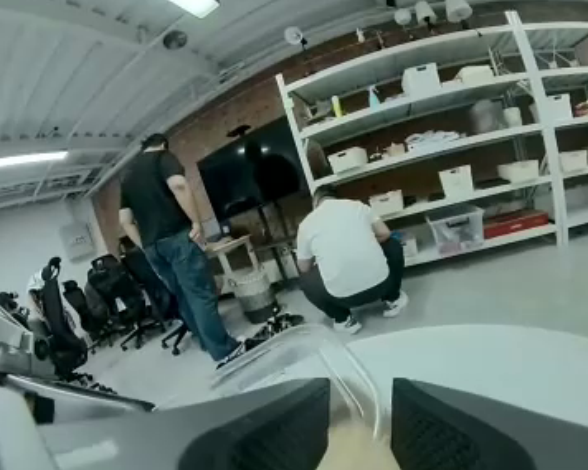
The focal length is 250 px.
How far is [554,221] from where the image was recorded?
1512 millimetres

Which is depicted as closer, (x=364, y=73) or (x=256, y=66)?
(x=364, y=73)

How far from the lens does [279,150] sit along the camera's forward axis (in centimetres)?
249.5

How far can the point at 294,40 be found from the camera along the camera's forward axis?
2.04 meters

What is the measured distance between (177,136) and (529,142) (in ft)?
14.71

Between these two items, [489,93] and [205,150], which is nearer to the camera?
[489,93]

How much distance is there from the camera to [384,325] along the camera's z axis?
154.5 cm

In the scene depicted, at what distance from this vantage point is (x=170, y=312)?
2377 millimetres

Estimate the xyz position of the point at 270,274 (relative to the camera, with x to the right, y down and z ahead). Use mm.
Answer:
(-324, 517, 3348)

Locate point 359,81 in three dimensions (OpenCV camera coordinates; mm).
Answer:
(575, -1551, 2265)

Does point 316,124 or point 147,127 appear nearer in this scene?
point 316,124

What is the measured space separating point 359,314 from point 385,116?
1.78 m

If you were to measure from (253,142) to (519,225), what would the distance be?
267.2 cm

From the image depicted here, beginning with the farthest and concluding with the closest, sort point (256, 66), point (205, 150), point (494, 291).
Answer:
1. point (205, 150)
2. point (256, 66)
3. point (494, 291)

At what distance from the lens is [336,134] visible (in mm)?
2411

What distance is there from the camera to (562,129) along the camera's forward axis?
1.57 meters

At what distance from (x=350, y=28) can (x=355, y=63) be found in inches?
38.90

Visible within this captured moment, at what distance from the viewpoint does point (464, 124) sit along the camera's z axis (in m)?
2.10

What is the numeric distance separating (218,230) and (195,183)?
95.6 cm

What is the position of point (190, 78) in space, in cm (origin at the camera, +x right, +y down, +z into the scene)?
(-148.7, -211.4, 320.5)

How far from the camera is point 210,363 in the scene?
1939 millimetres

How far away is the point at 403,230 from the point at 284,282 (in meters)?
1.59

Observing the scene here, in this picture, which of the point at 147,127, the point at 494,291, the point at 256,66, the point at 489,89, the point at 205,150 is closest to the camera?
the point at 494,291
